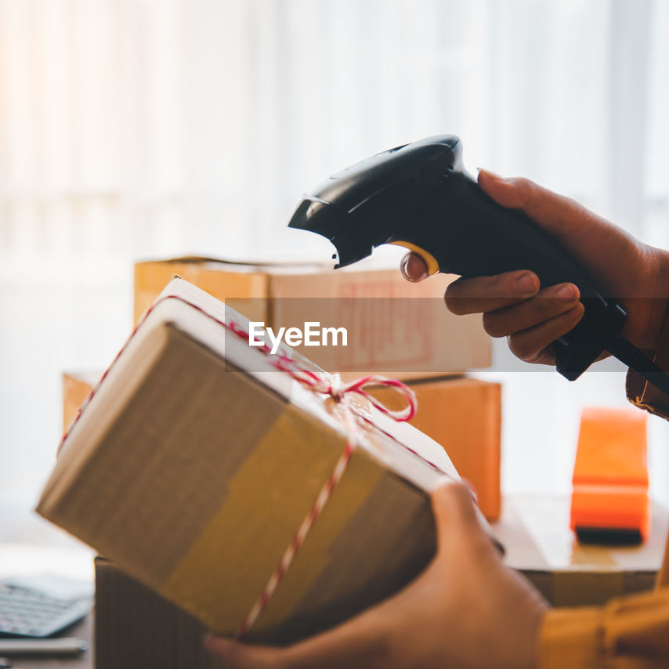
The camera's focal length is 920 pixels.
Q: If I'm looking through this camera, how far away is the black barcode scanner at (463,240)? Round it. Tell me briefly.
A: 0.45 meters.
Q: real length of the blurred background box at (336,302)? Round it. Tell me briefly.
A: About 0.23 meters.
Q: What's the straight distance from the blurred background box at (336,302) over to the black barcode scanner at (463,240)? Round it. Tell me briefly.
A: I'd say 0.15 meters.
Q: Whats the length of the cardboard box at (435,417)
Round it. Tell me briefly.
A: Roughly 0.30 meters.
